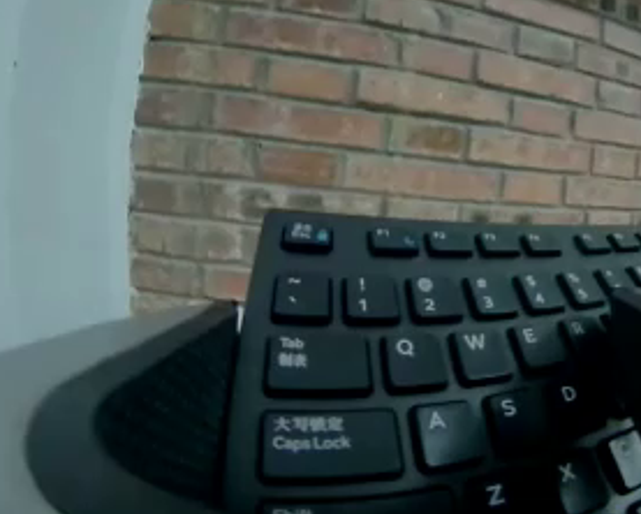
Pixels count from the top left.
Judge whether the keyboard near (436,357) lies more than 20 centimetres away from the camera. No
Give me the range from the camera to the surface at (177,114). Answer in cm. Estimated at 44.8 centimetres.
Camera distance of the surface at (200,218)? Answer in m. Close to 0.496 metres.
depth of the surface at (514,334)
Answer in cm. It's roughly 10.0 centimetres from the lens.
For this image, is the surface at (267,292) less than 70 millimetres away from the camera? No
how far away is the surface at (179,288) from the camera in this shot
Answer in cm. It's 53.3 centimetres away.
